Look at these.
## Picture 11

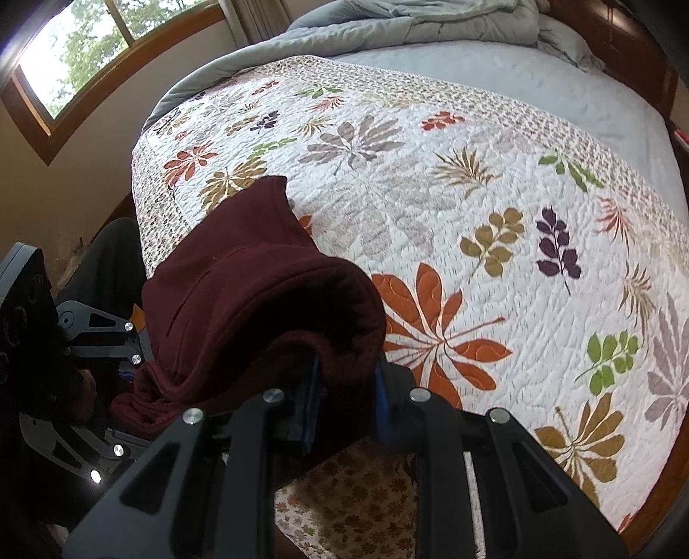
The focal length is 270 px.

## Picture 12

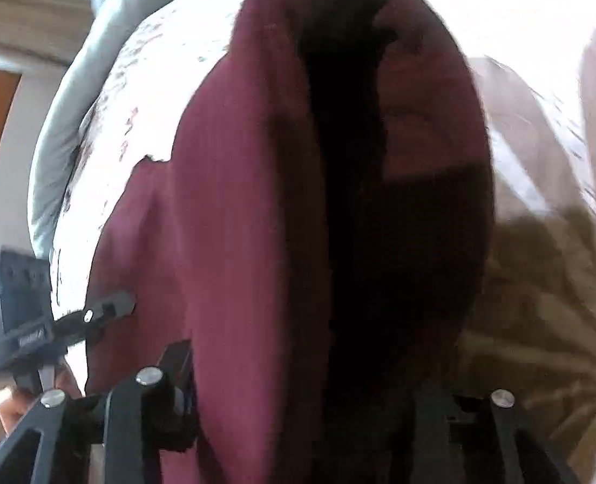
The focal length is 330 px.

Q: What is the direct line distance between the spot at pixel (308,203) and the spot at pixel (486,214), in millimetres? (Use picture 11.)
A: around 222 mm
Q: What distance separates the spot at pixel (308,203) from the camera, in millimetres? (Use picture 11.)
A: around 330 mm
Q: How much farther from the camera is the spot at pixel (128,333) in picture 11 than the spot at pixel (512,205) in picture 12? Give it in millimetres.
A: 41 mm
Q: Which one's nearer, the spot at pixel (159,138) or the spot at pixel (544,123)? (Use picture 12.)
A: the spot at pixel (544,123)
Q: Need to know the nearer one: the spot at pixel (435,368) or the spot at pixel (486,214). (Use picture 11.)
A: the spot at pixel (435,368)
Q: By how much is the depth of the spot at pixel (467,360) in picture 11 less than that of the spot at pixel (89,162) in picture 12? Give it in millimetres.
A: 403 mm
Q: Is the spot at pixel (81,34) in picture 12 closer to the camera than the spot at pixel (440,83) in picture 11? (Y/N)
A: N
